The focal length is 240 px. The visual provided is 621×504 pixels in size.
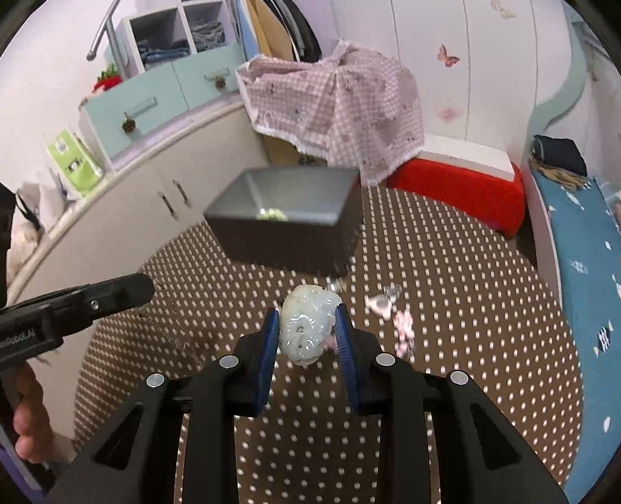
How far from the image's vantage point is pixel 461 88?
91.2cm

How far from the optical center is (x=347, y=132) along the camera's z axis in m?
0.721

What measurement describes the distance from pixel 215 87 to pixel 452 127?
4.121ft

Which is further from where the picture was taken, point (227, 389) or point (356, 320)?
point (356, 320)

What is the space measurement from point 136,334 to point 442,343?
315mm

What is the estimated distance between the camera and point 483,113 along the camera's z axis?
0.935 m

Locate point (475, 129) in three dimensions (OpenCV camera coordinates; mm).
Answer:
(942, -700, 1034)

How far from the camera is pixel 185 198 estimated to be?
80.5cm

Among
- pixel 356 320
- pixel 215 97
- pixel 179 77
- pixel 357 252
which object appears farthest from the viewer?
pixel 215 97

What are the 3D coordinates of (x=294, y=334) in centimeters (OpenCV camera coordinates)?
(-0.8, 4.1, 11.7)

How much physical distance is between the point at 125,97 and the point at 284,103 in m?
0.599

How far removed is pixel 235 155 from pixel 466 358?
102.2cm

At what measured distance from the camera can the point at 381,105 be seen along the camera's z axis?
2.708 ft

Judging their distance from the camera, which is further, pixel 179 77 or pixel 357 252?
pixel 179 77

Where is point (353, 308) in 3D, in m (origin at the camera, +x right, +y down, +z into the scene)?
(0.037, 0.049, 0.205)

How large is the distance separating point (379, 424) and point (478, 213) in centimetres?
126.8

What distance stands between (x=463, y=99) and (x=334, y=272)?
139.2cm

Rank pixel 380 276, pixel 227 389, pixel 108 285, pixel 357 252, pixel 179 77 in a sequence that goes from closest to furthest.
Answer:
pixel 227 389 → pixel 108 285 → pixel 380 276 → pixel 357 252 → pixel 179 77

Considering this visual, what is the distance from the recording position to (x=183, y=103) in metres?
0.741

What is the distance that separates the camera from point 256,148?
3.325 feet

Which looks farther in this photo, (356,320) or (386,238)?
(386,238)

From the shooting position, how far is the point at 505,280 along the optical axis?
7.24 inches

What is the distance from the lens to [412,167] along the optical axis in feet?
3.612
